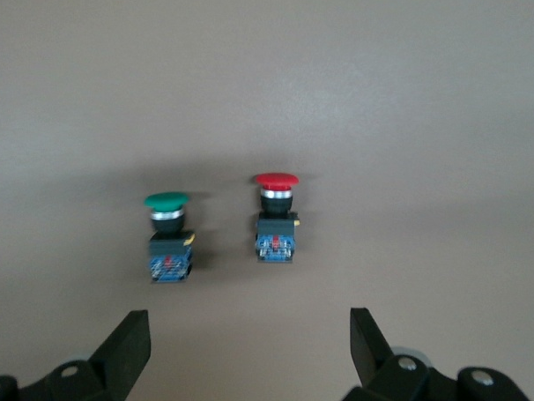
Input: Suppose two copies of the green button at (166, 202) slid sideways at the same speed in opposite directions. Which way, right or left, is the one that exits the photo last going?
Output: right
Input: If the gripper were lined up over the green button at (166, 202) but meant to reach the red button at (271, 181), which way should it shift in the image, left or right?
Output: right
